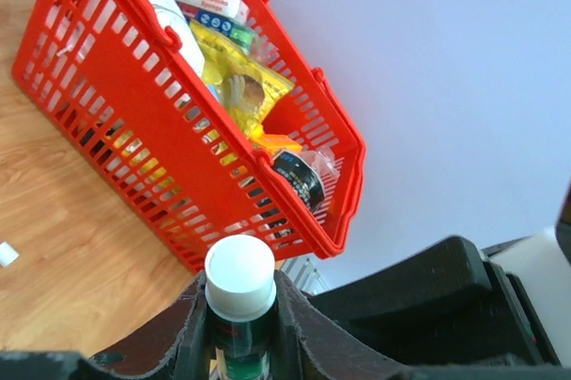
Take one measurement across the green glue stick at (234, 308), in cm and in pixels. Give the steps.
Physical span ≈ 1.7 cm
Edges: (208, 308), (272, 308)
Apparent span = 272 - 208 = 64 px
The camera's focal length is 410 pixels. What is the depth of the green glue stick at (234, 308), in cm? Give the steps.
Distance = focal length * physical span / apparent span = 410 * 1.7 / 64 = 10.9 cm
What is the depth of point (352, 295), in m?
0.158
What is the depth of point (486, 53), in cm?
57.9
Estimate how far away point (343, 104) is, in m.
0.696
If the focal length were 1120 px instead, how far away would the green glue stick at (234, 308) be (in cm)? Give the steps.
Distance = focal length * physical span / apparent span = 1120 * 1.7 / 64 = 29.8 cm
